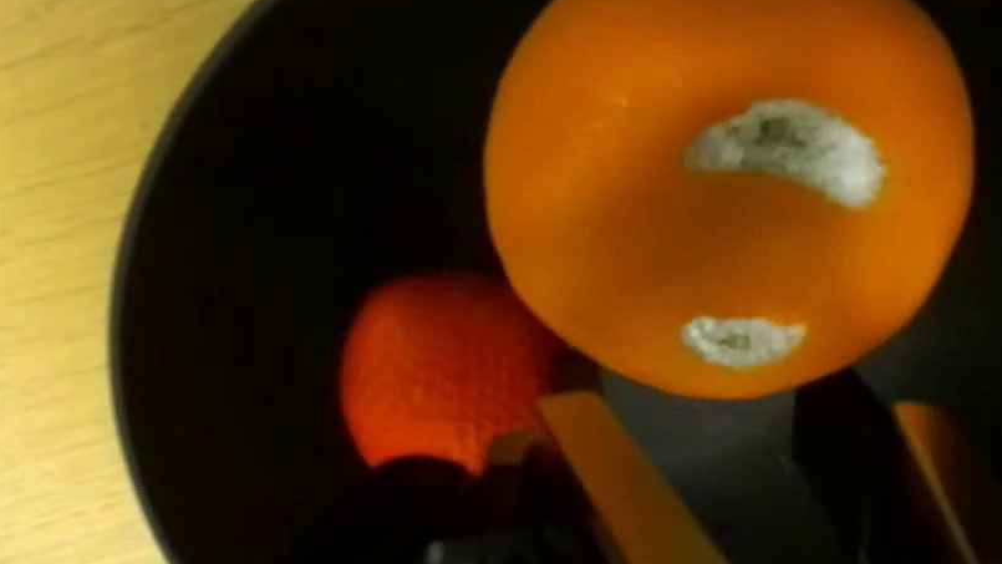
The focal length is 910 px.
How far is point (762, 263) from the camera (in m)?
0.123
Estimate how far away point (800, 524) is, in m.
0.203
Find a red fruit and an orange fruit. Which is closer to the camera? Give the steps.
Red fruit: at (433, 371), depth: about 16.5 cm
Orange fruit: at (634, 203), depth: about 12.4 cm
Depths: 12.4 < 16.5
Closer to the camera: orange fruit
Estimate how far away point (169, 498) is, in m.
0.148
